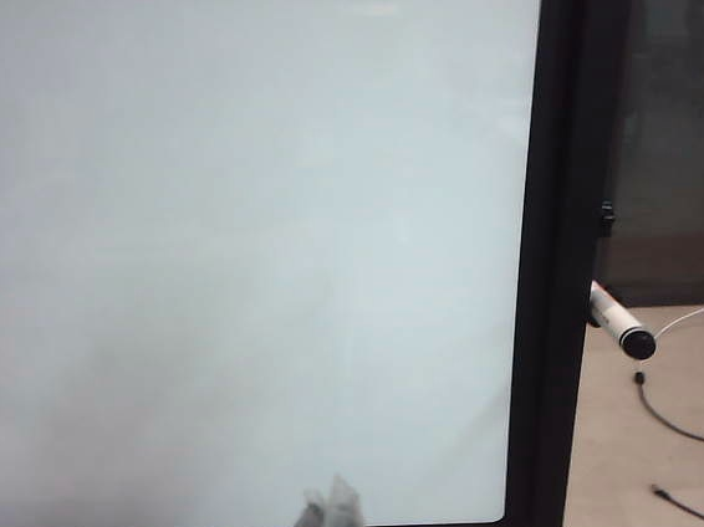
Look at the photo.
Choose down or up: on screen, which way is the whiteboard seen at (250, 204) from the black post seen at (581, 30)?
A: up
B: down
B
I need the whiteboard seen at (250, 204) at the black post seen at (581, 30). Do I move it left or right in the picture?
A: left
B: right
B
